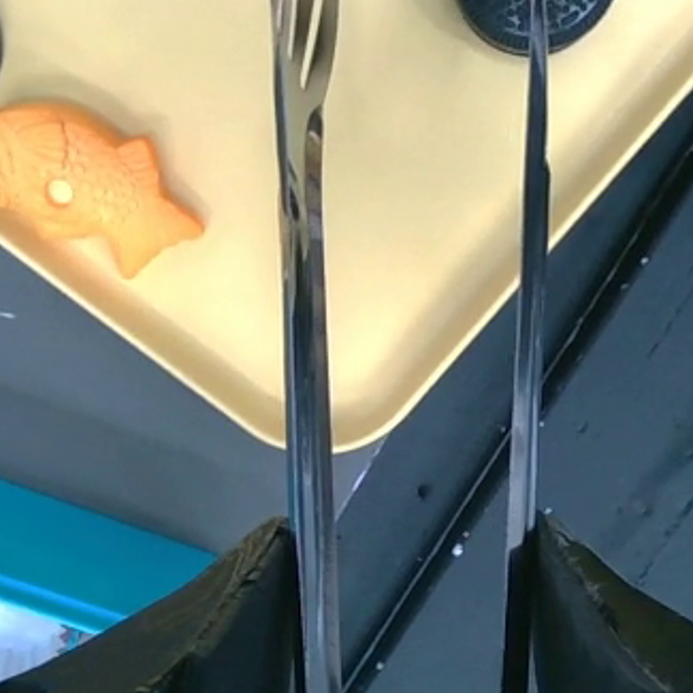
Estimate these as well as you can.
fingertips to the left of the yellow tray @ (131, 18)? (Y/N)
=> N
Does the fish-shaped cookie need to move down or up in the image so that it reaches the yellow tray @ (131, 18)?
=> up
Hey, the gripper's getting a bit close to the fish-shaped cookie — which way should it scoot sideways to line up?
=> left
